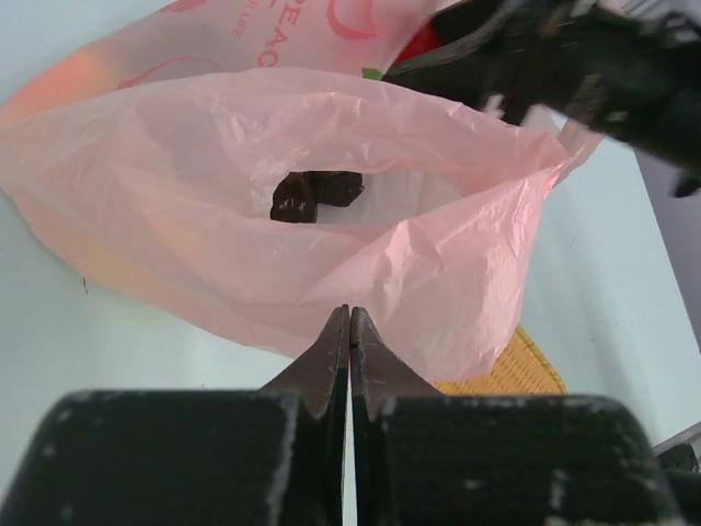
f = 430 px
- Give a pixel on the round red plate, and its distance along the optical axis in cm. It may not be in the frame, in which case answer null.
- null
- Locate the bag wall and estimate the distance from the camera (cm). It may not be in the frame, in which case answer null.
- (65, 82), 31.6 cm
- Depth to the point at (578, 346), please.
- About 56.2 cm.
